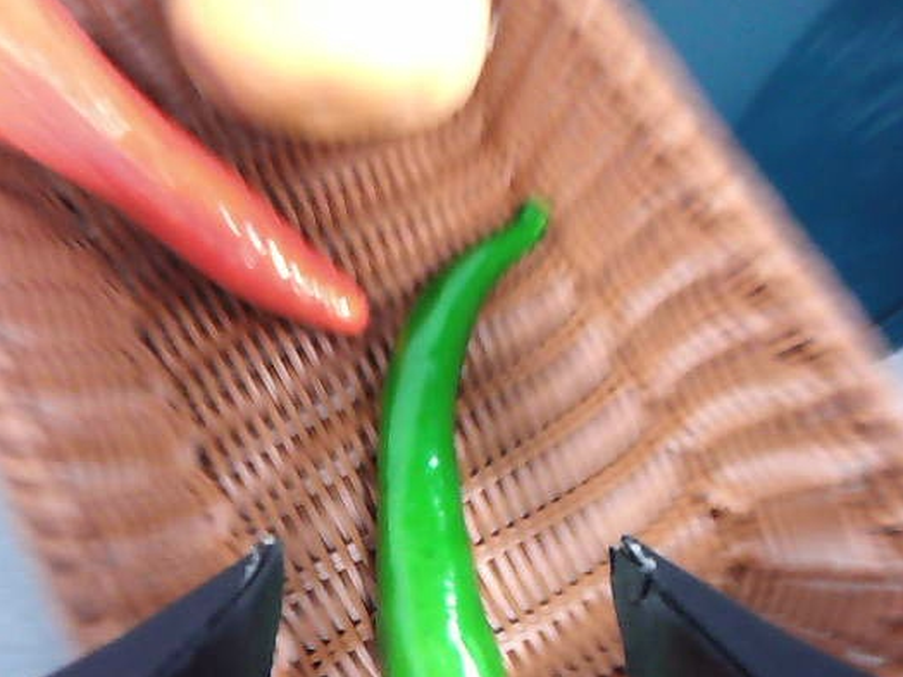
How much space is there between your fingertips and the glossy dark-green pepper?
About 7.4 centimetres
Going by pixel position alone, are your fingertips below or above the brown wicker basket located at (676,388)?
Below
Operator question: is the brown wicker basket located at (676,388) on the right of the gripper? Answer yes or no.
Yes
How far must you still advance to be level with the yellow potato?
About 11.9 centimetres
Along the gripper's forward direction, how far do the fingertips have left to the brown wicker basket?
About 10.8 centimetres
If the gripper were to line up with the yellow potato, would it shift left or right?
Left
